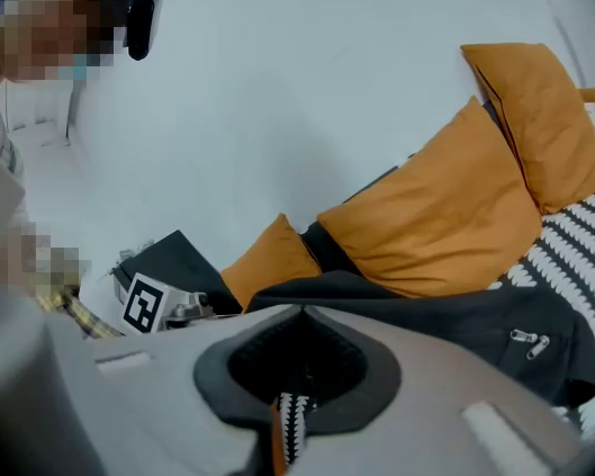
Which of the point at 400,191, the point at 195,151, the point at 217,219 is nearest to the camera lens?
the point at 400,191

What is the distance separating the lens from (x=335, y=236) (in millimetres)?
430

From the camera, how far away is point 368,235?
366 mm

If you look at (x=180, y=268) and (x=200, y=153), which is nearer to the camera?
(x=200, y=153)

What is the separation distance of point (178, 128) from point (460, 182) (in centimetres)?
93.7

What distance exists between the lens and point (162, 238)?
86.9cm

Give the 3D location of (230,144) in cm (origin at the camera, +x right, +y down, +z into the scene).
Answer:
(-24.8, -33.2, 53.6)

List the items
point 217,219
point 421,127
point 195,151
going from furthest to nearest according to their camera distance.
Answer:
1. point 217,219
2. point 195,151
3. point 421,127

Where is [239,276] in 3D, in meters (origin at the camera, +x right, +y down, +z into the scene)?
(-0.215, 0.143, 0.608)

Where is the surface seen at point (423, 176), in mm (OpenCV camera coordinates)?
(260, -123, 284)

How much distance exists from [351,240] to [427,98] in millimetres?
497

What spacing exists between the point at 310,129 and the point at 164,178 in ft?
2.327

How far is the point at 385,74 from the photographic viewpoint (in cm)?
32.7

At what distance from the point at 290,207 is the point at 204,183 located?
38.3cm

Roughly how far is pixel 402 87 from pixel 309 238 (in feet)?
1.857

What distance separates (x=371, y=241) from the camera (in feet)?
1.195

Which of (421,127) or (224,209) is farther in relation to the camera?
(224,209)

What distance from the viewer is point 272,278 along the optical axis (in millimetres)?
535

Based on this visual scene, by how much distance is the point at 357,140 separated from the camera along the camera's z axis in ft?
1.472

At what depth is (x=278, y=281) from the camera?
0.528 meters

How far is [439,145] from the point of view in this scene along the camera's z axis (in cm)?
27.4

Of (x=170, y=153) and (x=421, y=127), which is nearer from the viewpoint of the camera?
(x=421, y=127)

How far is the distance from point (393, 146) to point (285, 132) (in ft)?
1.135
